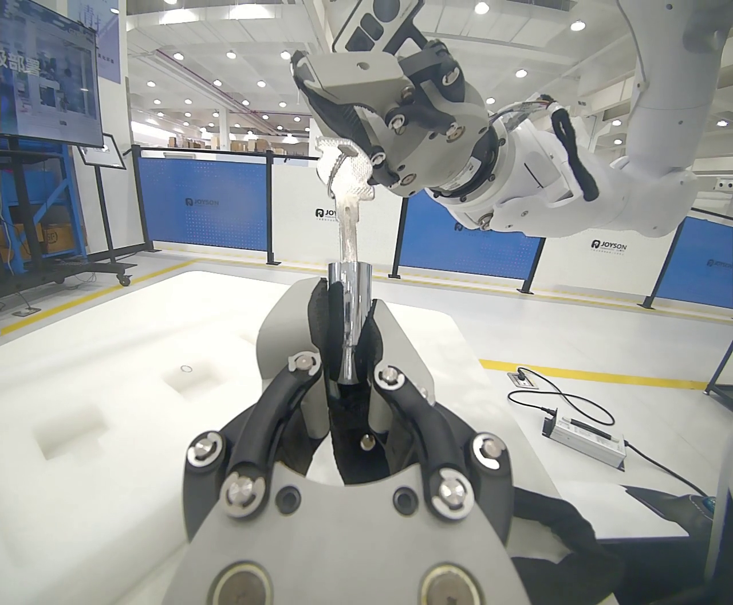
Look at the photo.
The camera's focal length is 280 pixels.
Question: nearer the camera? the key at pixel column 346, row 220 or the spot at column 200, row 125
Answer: key at pixel column 346, row 220

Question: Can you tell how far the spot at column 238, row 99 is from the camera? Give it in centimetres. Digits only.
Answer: 493.7

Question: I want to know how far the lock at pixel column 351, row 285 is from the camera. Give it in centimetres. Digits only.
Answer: 12.1

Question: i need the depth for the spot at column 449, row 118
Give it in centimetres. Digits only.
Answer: 14.0

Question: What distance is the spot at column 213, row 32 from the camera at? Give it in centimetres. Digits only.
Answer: 345.3

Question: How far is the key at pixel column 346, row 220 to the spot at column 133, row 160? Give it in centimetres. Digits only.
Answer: 401.5

